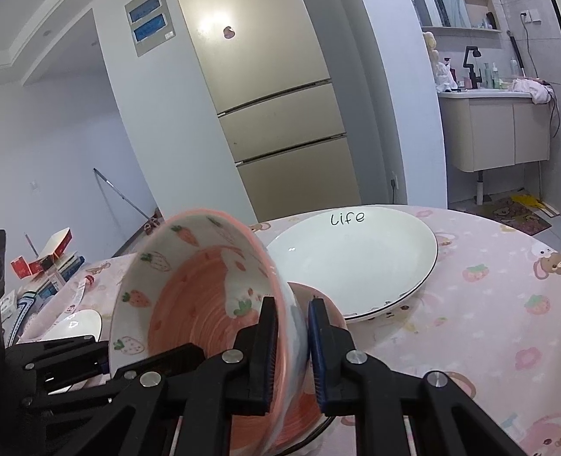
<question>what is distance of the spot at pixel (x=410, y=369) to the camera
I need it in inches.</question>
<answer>6.5</answer>
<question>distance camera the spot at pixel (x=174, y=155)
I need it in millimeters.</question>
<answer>1754</answer>
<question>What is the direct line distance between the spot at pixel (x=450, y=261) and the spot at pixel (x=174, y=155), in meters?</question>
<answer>1.858</answer>
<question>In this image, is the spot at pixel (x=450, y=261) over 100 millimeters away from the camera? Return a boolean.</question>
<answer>True</answer>
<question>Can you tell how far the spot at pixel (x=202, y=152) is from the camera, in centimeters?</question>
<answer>172.8</answer>
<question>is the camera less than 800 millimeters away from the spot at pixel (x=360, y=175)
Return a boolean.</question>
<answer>False</answer>
